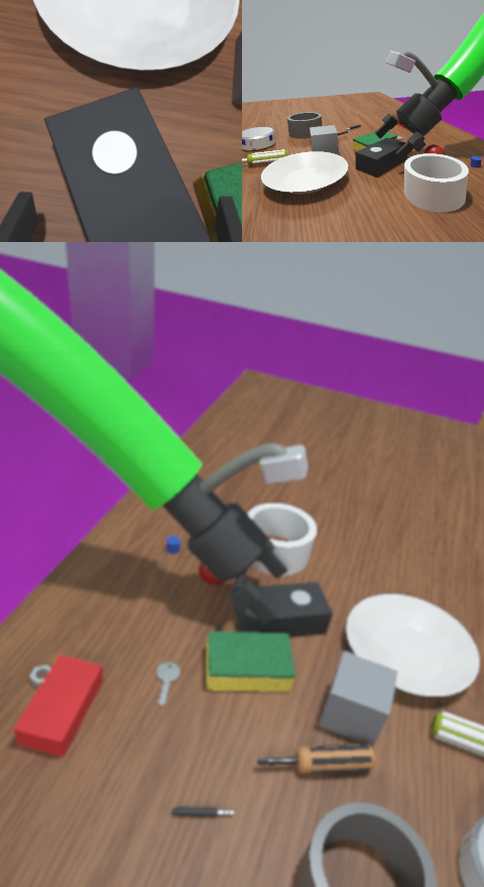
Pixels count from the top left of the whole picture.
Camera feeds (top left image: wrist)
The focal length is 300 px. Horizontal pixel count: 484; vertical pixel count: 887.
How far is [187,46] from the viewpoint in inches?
8.15

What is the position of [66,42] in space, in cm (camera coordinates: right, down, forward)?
(-3.3, -4.9, 19.3)

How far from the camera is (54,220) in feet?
0.575

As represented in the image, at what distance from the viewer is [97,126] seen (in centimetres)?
15.8

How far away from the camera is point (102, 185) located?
14.7 centimetres

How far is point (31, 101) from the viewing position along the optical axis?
0.202 meters

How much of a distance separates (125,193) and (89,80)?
9.1 centimetres

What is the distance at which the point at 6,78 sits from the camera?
0.679 feet

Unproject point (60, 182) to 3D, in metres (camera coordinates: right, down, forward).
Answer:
(-0.036, 0.036, 0.183)

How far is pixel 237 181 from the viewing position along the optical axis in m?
0.159

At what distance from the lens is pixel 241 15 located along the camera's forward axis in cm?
23.9

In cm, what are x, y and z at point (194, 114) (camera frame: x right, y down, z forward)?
(5.0, -0.4, 20.4)

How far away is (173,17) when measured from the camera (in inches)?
9.02
